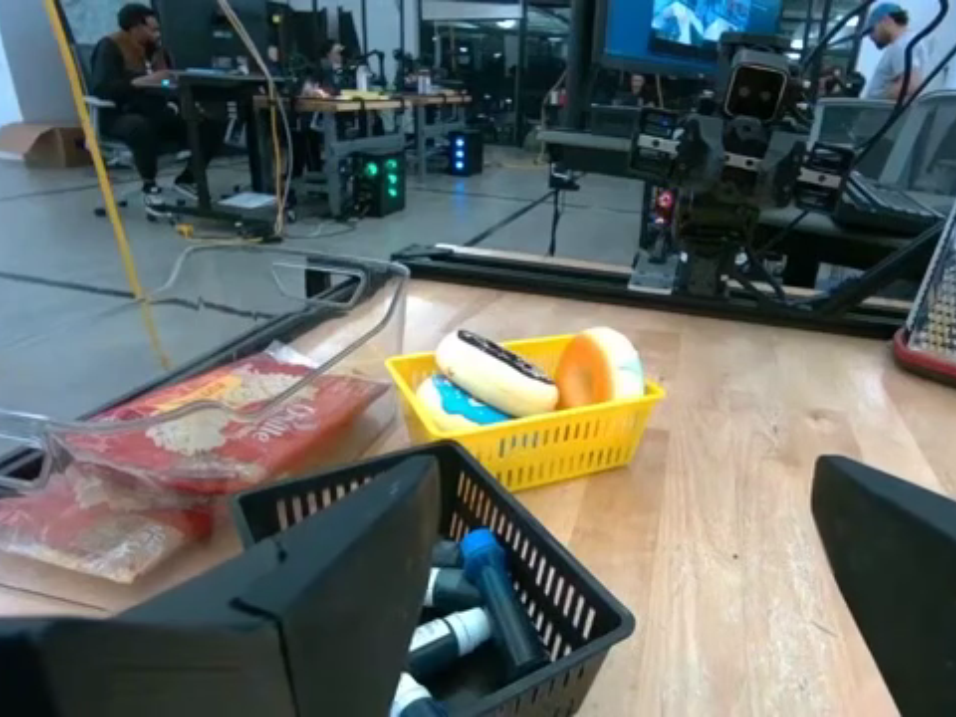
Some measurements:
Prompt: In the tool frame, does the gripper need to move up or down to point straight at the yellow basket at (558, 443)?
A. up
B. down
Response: B.

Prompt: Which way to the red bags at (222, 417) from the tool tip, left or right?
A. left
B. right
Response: A.

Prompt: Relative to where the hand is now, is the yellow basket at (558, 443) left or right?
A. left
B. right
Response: A.

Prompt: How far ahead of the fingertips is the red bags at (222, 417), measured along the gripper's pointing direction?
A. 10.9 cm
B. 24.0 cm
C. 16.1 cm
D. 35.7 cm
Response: B.

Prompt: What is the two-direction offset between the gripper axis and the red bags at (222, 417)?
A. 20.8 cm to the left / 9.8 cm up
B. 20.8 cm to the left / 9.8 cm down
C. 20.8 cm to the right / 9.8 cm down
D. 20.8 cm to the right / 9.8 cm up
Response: B.

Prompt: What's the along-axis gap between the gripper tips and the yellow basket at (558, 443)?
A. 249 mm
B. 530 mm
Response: A.

